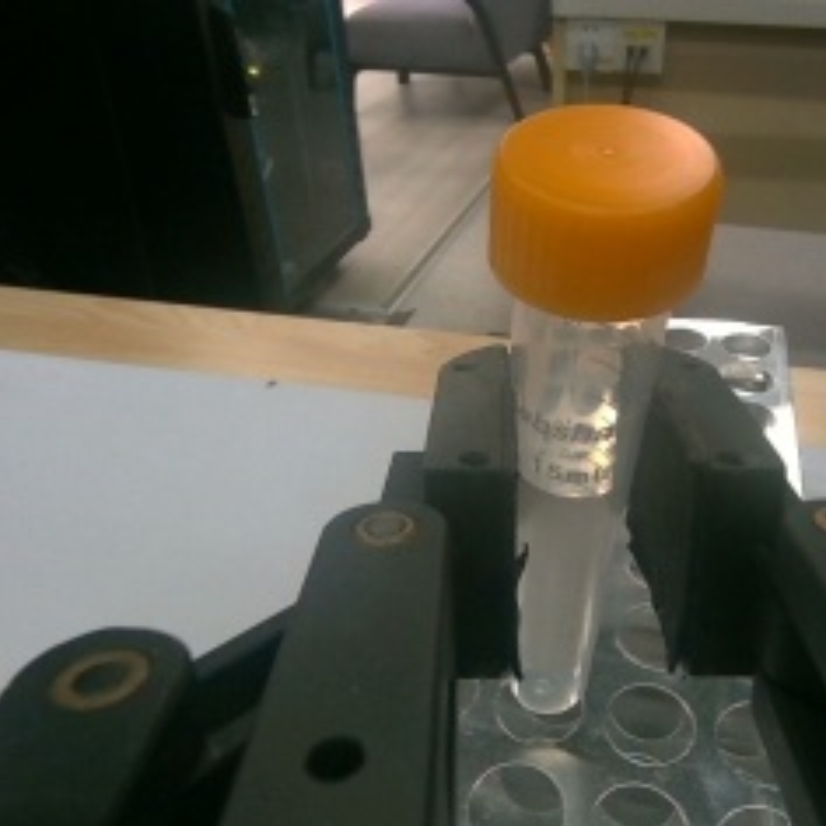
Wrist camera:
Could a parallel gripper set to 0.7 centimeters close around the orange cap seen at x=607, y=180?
nope
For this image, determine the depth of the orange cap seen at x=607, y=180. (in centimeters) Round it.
6 centimeters
